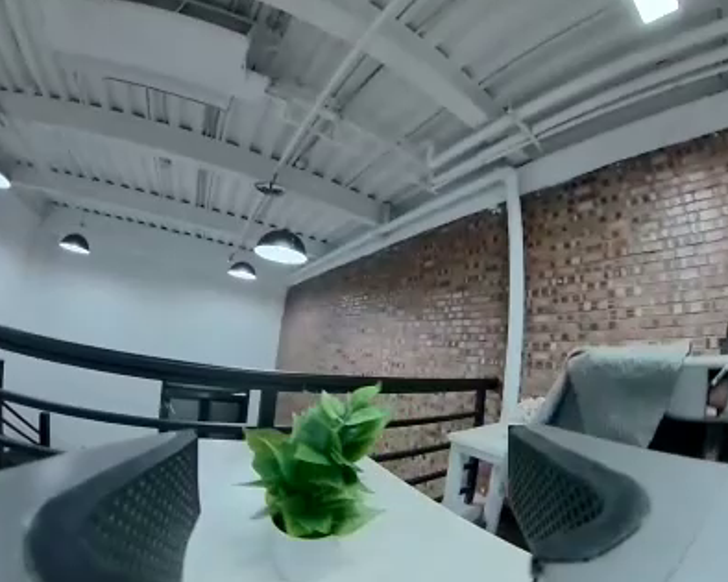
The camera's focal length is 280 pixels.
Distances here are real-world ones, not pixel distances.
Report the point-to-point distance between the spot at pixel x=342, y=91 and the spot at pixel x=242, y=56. About 0.87 m
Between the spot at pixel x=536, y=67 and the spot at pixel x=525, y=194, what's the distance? About 0.95 m
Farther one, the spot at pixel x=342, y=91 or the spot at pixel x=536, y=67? The spot at pixel x=342, y=91
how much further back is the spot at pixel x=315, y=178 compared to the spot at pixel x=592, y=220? About 1.62 m
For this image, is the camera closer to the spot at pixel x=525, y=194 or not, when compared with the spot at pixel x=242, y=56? No
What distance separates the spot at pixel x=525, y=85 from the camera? About 1.63 m
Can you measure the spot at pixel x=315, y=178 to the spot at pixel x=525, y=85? About 2.32 m
